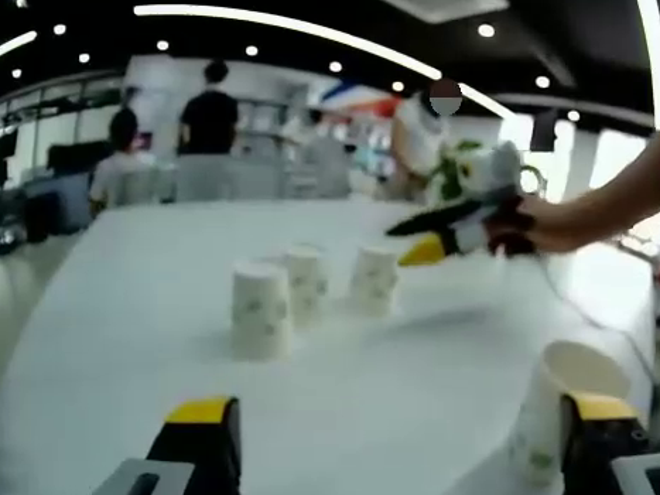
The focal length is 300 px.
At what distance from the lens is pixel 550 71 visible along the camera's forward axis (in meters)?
2.88

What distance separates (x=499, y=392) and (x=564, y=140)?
19.299 ft

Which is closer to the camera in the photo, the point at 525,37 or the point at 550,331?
the point at 550,331

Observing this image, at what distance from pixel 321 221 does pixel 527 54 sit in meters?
4.06

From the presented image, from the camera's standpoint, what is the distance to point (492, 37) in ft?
8.94

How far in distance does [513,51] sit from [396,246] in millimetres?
4069

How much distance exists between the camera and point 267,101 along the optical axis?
466.5cm

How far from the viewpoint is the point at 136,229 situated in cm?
65.8

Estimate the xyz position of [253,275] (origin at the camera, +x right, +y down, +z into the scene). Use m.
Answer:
(-0.070, 0.024, 0.269)

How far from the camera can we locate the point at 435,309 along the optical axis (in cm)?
40.9

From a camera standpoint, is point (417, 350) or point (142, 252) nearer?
point (417, 350)

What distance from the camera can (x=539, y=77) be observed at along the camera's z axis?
10.504 ft

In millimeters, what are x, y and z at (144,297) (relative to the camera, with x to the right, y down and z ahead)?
(-267, 62, 365)

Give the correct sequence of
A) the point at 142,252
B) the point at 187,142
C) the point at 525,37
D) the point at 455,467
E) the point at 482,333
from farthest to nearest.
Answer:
the point at 525,37, the point at 187,142, the point at 142,252, the point at 482,333, the point at 455,467

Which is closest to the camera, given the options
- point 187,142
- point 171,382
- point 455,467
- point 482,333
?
point 455,467

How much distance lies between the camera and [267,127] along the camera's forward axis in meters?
4.80

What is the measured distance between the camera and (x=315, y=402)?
0.23 m

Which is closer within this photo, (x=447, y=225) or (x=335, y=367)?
(x=335, y=367)

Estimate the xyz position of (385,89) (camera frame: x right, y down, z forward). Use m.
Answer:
(0.965, -3.219, 5.466)

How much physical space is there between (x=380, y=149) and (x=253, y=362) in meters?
5.47

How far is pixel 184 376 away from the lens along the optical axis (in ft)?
0.79

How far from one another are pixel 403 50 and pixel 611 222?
4.86 metres

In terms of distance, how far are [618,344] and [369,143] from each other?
5295 mm
